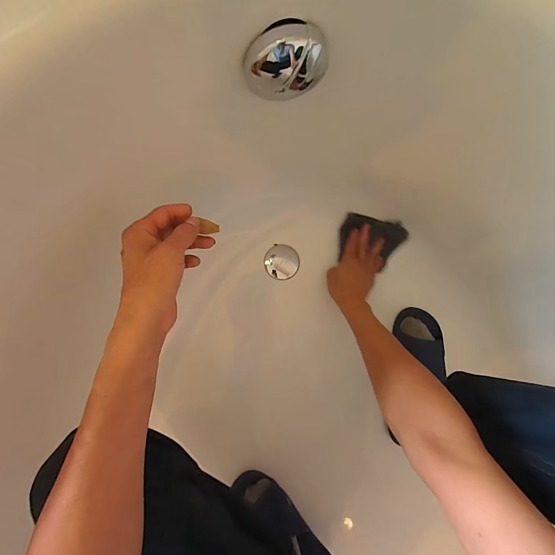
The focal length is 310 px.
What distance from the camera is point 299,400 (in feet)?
2.245

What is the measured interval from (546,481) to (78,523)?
0.432 meters

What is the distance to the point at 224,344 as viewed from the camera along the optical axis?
654mm

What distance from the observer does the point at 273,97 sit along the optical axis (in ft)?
1.086

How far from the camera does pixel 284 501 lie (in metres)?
0.573

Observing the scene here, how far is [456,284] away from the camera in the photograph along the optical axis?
1.904ft

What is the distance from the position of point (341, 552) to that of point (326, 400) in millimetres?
270

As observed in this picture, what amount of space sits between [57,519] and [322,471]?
20.91 inches

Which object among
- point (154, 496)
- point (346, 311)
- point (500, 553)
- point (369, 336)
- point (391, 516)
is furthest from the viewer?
point (391, 516)

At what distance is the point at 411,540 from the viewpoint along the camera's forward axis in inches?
22.37

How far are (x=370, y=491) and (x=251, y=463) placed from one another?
0.246m

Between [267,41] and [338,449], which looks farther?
[338,449]

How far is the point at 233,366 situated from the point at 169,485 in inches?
12.87

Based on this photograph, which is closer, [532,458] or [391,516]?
[532,458]

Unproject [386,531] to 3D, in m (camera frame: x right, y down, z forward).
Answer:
(0.209, 0.487, 0.587)

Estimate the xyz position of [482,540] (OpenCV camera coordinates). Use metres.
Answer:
(0.158, 0.202, 0.235)

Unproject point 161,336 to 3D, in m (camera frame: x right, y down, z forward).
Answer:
(-0.112, 0.057, 0.296)

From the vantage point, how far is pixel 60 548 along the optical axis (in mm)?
230

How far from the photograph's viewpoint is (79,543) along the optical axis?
234 millimetres

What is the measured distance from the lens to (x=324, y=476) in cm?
63.8

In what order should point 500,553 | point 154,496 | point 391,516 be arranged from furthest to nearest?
1. point 391,516
2. point 154,496
3. point 500,553

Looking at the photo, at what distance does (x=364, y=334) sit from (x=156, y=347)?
0.312 metres

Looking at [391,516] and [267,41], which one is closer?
[267,41]
